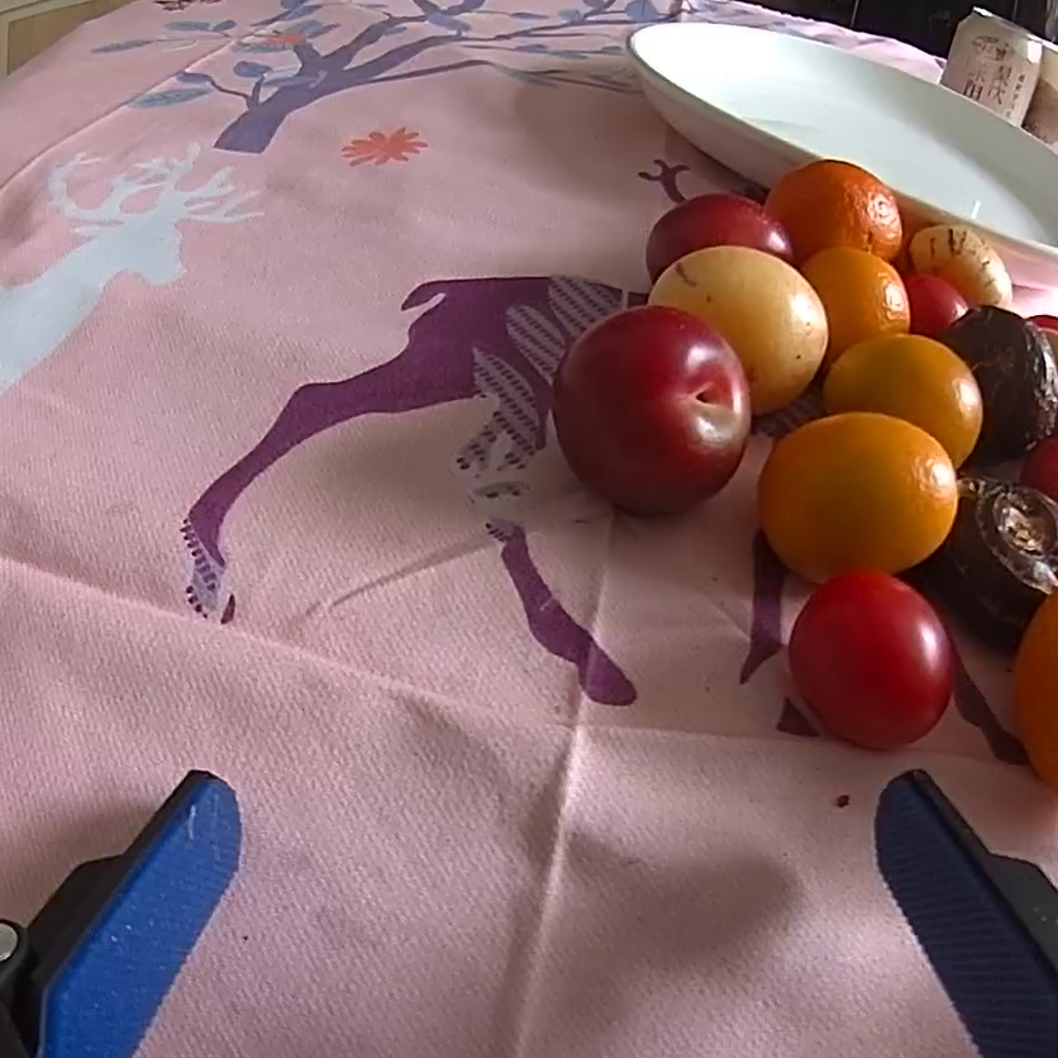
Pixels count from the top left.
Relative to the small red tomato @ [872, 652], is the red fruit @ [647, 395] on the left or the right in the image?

left

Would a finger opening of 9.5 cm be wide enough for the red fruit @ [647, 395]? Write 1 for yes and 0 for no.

1

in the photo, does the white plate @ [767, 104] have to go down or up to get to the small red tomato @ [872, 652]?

down

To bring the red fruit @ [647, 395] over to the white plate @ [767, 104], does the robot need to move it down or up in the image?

up

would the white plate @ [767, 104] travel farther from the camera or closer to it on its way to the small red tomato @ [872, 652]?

closer

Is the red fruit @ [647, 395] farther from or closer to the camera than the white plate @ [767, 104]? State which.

closer

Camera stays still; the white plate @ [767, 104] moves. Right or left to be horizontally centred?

left

